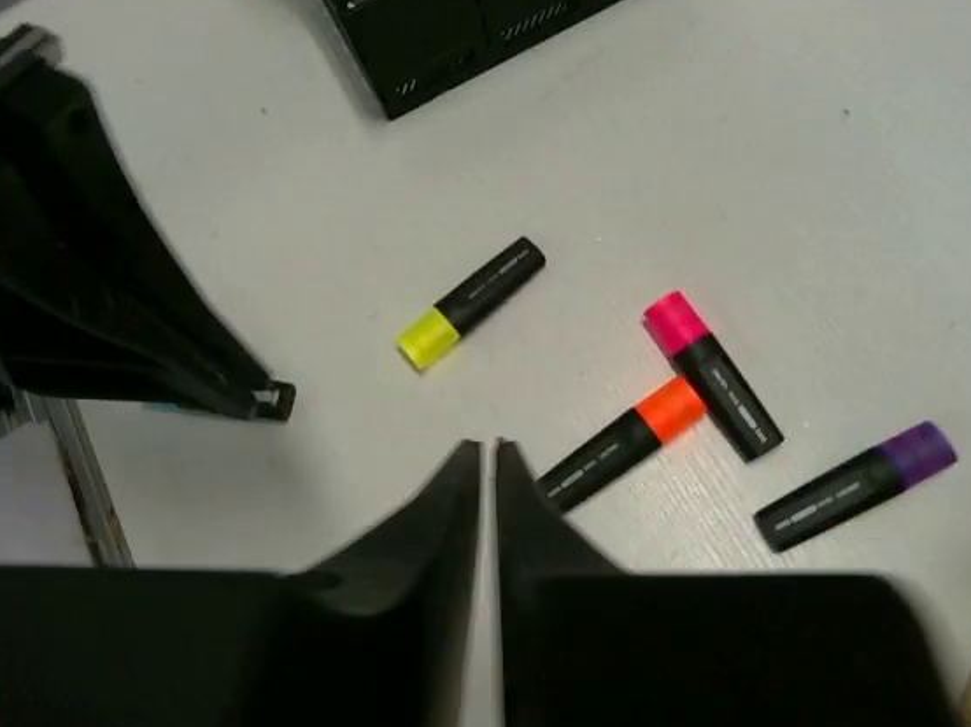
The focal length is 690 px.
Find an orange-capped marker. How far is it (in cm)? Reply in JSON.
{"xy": [675, 407], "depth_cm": 38.1}
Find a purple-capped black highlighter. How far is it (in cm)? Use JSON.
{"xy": [893, 466], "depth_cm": 35.3}
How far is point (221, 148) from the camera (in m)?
0.508
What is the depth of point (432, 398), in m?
0.421
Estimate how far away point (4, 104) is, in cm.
17.9
